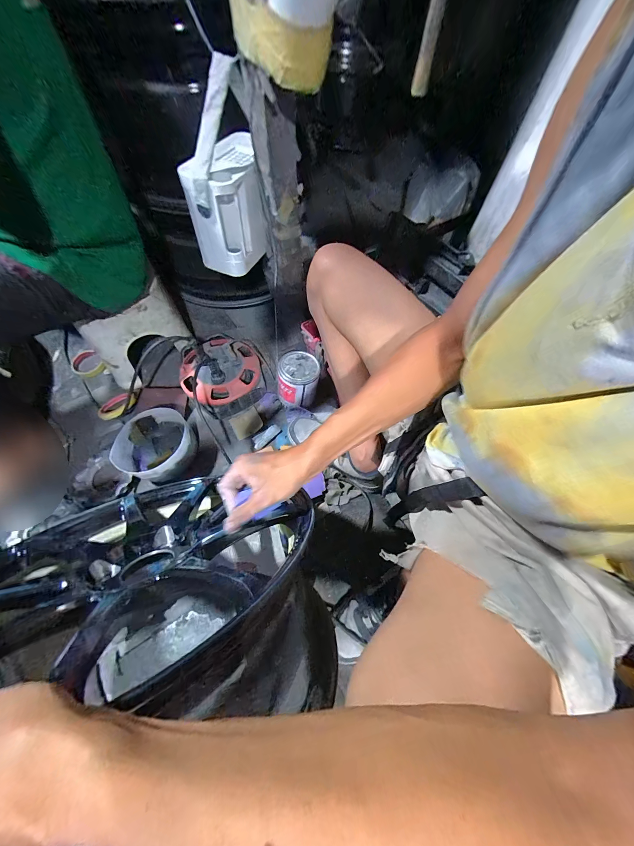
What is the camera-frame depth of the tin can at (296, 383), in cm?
73.9
